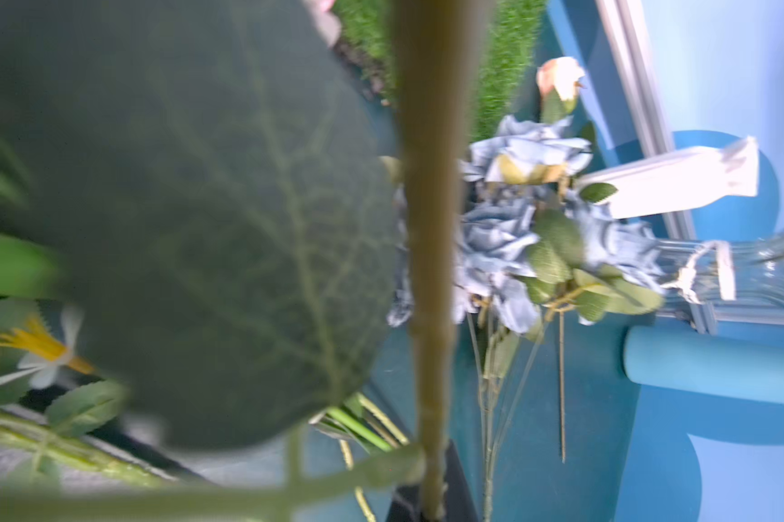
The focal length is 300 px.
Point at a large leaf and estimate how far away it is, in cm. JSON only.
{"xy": [89, 405], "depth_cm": 13.3}
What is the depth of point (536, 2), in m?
0.33
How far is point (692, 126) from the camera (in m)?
0.41
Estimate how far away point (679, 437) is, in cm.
54.2
